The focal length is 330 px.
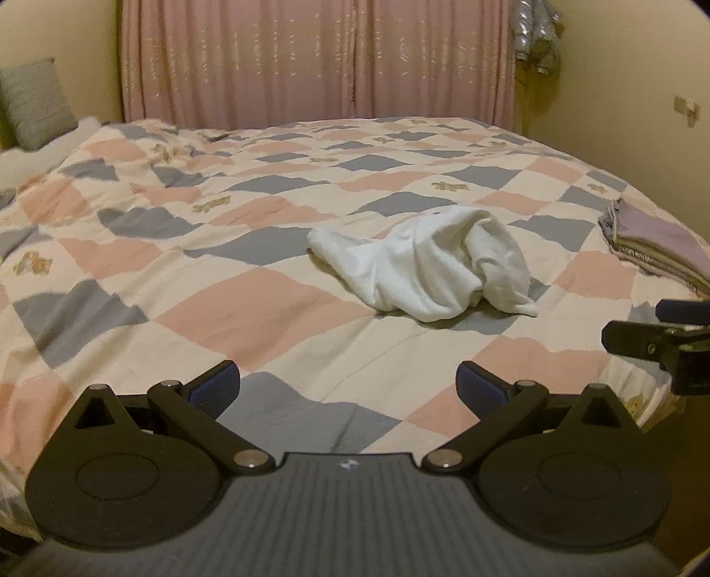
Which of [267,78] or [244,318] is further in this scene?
[267,78]

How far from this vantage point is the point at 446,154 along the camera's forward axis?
918mm

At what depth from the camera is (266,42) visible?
151.3 centimetres

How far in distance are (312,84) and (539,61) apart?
154.5 centimetres

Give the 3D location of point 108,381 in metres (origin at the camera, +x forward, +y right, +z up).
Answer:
(0.237, -0.222, -0.092)

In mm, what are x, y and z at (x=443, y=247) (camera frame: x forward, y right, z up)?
(331, 100, 36)

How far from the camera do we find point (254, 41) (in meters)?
1.494

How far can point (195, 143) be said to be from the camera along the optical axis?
99.4 centimetres

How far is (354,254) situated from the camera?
1.250ft

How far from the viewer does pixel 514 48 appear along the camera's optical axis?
155.1 centimetres

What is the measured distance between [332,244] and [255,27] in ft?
6.129

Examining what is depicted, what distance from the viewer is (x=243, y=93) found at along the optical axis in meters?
1.670

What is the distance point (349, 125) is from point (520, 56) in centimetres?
143.4

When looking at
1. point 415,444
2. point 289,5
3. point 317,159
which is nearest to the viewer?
point 415,444

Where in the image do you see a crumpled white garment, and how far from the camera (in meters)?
(426, 262), 0.323 meters

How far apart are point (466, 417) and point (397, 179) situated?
22.08 inches

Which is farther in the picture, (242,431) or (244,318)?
(244,318)

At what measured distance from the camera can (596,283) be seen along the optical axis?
0.365 meters
